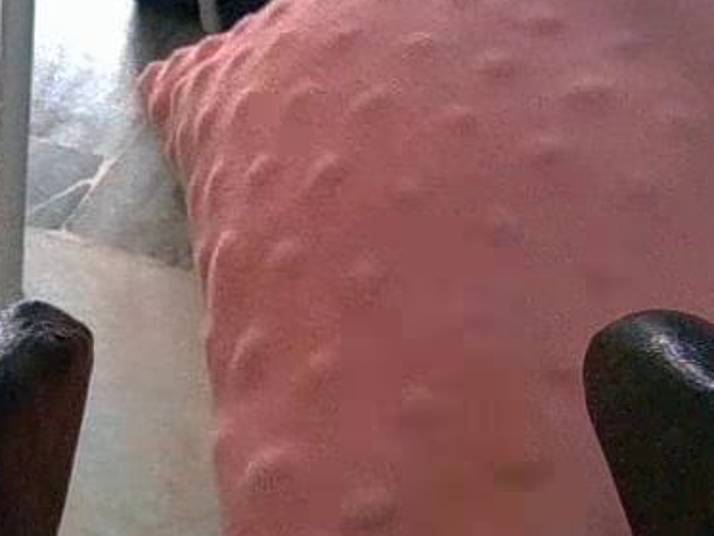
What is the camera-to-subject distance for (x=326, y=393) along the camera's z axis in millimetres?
139

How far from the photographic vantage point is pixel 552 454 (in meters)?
0.13

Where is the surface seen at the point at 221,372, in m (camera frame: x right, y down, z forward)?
(-0.028, 0.022, 0.156)

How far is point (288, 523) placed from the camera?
0.13m

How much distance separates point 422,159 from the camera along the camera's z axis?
0.16 meters

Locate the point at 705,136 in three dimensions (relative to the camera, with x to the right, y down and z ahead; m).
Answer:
(0.069, -0.026, 0.162)

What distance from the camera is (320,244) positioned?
6.13 inches

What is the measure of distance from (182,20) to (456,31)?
692 mm

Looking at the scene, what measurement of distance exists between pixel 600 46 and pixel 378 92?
0.163 feet

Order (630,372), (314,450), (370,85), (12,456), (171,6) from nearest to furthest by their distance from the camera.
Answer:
1. (12,456)
2. (630,372)
3. (314,450)
4. (370,85)
5. (171,6)

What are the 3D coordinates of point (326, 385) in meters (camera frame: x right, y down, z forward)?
(-0.006, 0.022, 0.140)

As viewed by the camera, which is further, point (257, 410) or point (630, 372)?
point (257, 410)

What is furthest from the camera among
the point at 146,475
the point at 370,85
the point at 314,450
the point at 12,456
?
the point at 146,475

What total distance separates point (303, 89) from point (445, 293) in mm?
67

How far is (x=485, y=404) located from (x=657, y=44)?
0.313 ft

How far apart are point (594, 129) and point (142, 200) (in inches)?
21.65

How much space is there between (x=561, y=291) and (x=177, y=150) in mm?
127

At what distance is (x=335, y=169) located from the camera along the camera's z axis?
164 mm

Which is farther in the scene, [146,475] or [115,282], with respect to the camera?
[115,282]

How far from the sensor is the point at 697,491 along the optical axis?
7.6 cm

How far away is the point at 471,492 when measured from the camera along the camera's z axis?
0.13 m

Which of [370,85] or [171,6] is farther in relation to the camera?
[171,6]

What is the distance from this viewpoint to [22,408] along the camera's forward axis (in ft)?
0.24
